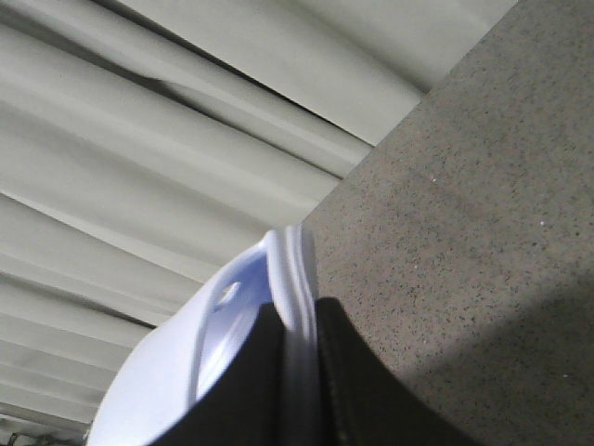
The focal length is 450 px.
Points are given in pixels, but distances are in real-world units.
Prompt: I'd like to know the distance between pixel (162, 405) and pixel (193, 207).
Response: Roughly 649 mm.

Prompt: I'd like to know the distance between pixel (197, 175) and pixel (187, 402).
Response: Roughly 604 mm.

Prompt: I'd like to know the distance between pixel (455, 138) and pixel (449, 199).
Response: Roughly 74 mm.

